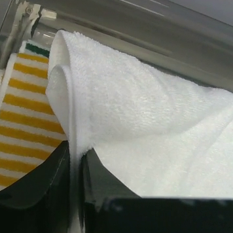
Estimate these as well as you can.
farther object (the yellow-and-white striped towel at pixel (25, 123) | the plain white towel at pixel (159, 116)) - The yellow-and-white striped towel
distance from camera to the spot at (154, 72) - 20.6 centimeters
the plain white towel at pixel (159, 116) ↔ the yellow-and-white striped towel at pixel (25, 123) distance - 13.0 centimeters
